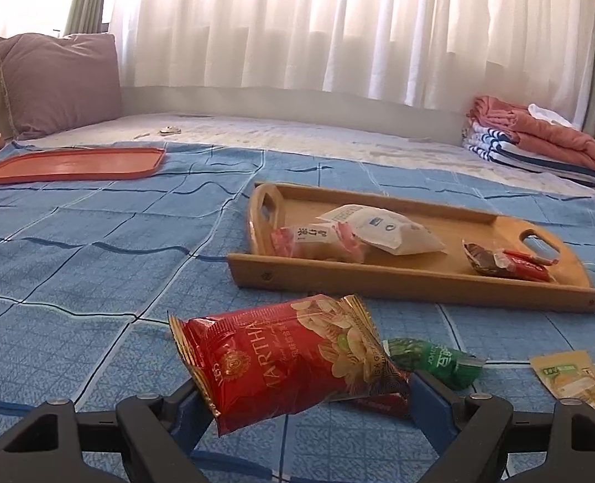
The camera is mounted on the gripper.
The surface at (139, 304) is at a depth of 0.276 metres.
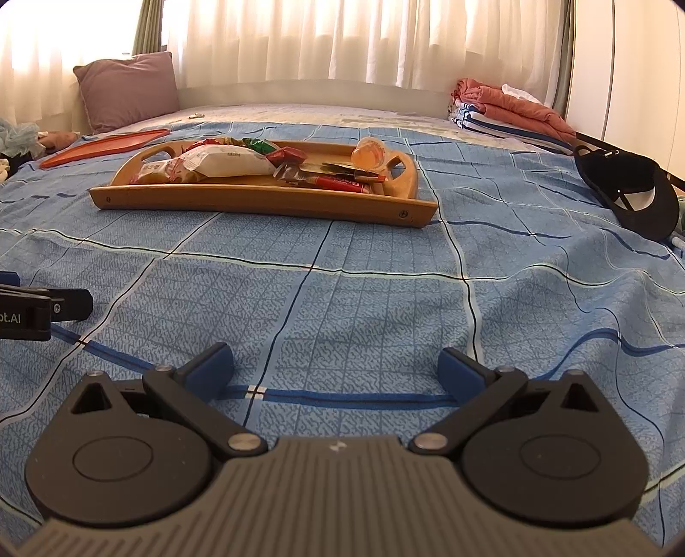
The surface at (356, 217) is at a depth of 0.290 metres.
